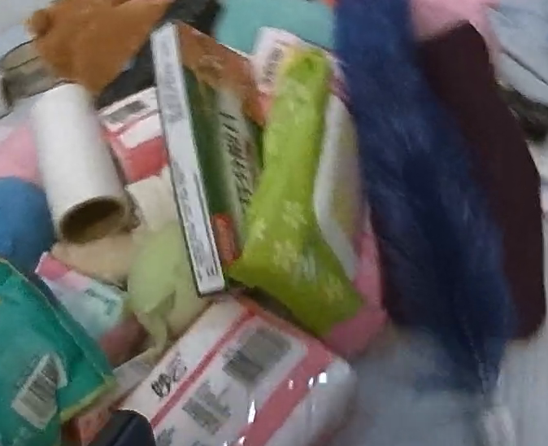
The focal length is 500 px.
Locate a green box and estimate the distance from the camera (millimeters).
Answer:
(202,152), 234 millimeters

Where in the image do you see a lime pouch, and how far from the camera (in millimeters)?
[291,193], 219 millimeters

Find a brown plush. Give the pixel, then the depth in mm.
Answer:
[96,38], 413 mm

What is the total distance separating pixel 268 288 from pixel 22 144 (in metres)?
0.23

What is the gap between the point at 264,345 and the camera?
22.9 cm

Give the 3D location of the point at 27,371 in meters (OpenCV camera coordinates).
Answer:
(-0.109, 0.060, 0.193)

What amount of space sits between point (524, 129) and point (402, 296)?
195 mm

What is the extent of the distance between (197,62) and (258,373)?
15.9cm

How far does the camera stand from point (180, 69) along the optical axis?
0.24 metres

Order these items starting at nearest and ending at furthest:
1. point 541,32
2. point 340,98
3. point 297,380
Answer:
point 297,380, point 340,98, point 541,32

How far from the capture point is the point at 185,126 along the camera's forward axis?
234 mm

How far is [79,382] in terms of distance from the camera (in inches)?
7.91

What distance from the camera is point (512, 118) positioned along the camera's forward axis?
0.898ft

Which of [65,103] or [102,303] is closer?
[102,303]

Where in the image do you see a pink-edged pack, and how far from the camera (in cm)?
(242,421), 20.7 cm

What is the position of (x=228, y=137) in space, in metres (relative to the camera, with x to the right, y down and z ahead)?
(-0.024, -0.044, 0.258)

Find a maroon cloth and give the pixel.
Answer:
(494, 168)

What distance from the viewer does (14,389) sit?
19.0 centimetres

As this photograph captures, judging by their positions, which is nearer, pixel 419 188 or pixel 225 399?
pixel 225 399

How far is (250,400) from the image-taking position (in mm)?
213

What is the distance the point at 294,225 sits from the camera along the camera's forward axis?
215mm

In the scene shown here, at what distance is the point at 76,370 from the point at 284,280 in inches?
3.97
